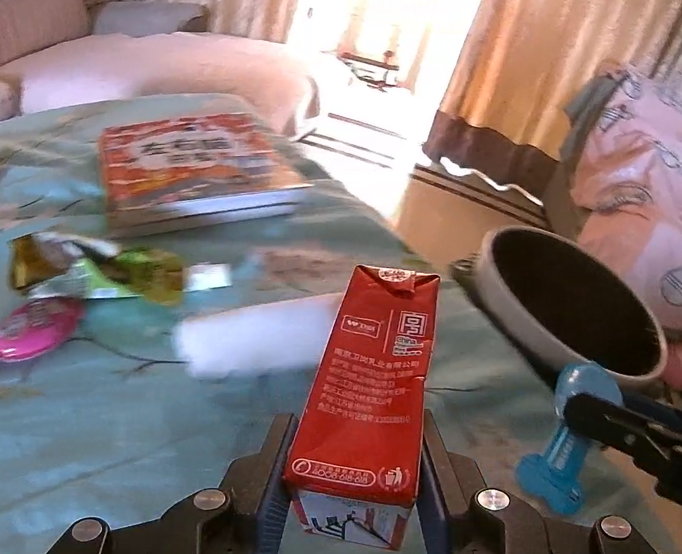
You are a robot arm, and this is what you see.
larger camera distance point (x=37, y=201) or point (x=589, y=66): point (x=589, y=66)
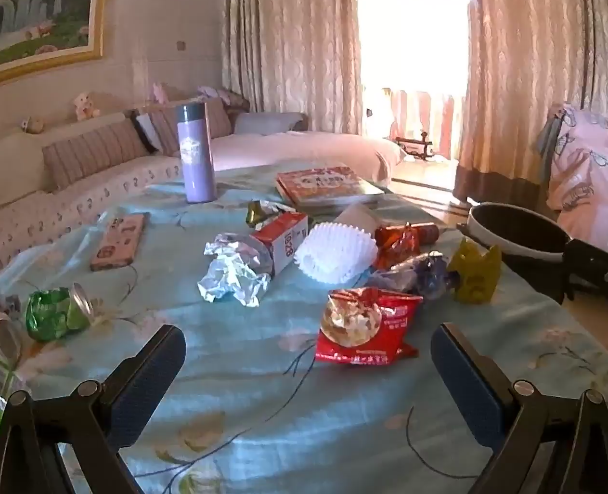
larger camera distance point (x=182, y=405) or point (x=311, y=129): point (x=311, y=129)
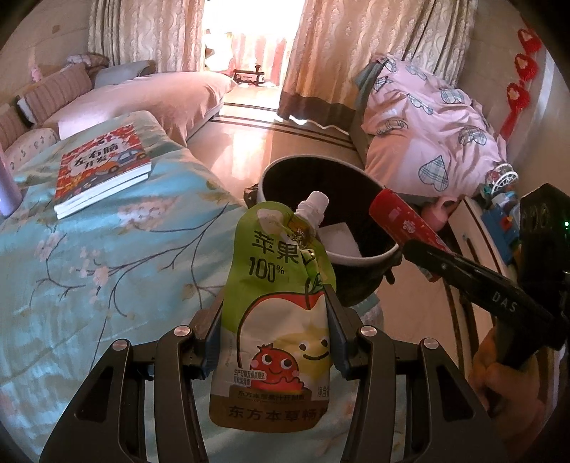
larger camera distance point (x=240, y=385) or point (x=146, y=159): point (x=146, y=159)
